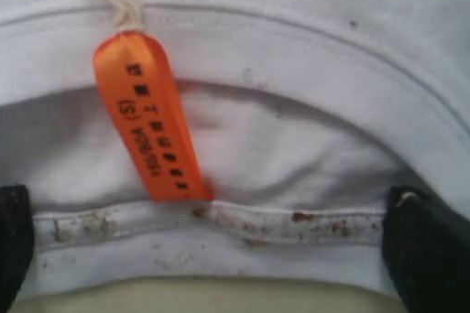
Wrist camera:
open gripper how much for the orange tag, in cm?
1.5
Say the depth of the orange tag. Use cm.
9.4
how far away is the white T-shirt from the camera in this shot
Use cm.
10.7
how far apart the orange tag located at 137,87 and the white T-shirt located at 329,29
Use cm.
4.7
